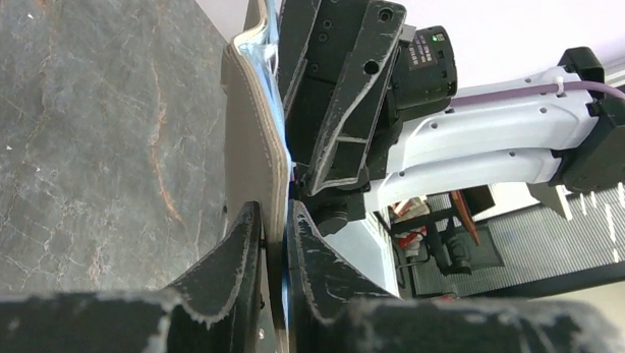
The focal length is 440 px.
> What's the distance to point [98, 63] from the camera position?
38.5 cm
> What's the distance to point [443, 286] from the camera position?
406.7 cm
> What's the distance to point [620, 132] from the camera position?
38.6 cm
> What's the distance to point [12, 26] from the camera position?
31.3 cm
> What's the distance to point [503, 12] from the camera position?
66.7 cm
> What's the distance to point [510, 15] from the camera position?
67.1 cm
